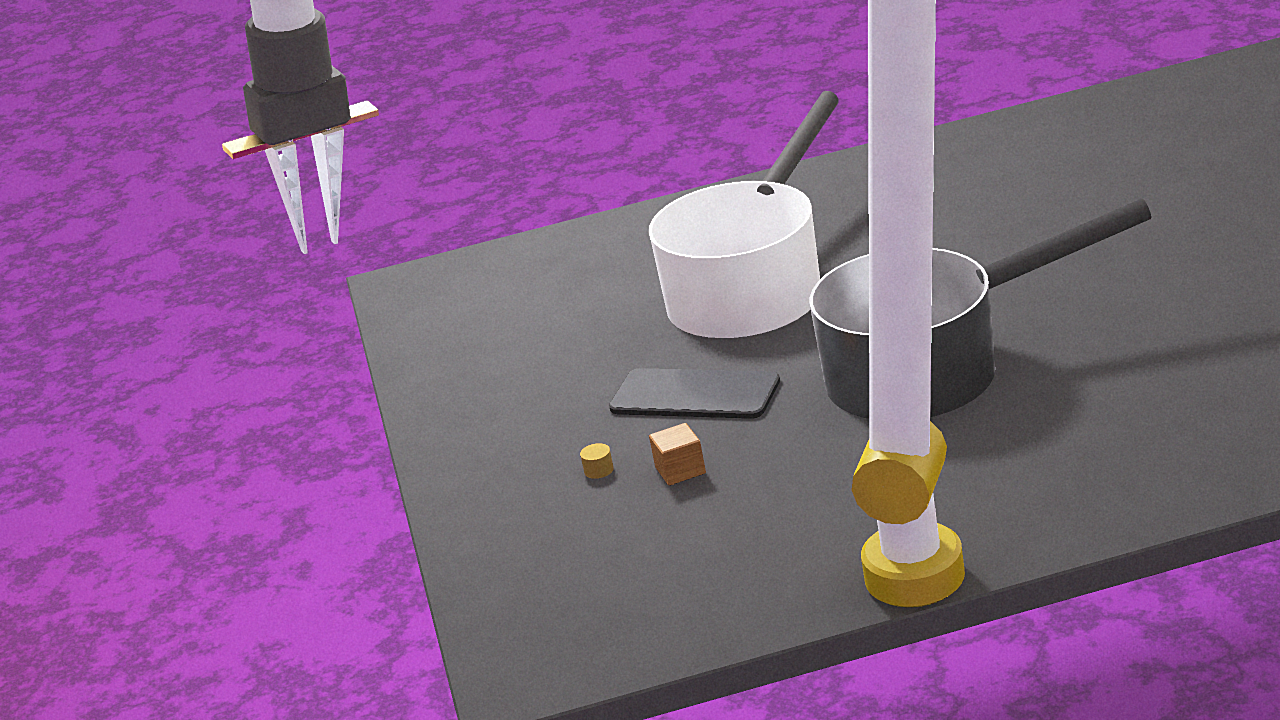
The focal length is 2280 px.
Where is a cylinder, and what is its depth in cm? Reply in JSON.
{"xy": [596, 461], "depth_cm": 213.7}
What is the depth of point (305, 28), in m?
1.808
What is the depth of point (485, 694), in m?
1.887
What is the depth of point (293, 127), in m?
1.848
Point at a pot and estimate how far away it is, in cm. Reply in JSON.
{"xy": [735, 227], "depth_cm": 245.2}
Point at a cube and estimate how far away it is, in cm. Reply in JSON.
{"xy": [677, 454], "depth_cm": 210.1}
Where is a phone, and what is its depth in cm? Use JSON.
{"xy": [695, 393], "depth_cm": 223.5}
